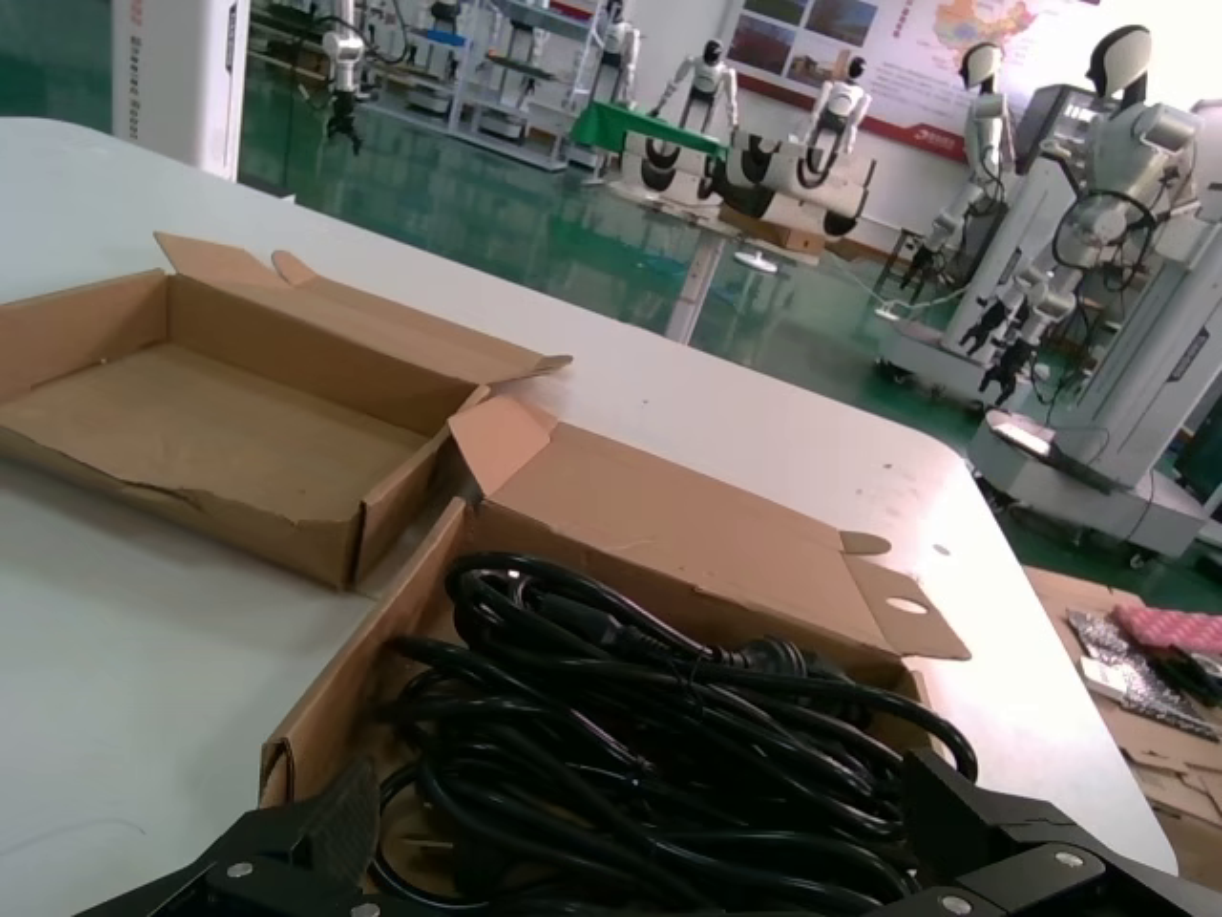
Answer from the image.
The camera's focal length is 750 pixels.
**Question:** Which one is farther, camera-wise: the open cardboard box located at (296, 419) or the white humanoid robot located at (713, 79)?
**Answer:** the white humanoid robot

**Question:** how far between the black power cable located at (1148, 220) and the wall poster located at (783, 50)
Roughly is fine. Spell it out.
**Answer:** three hundred twenty-eight centimetres

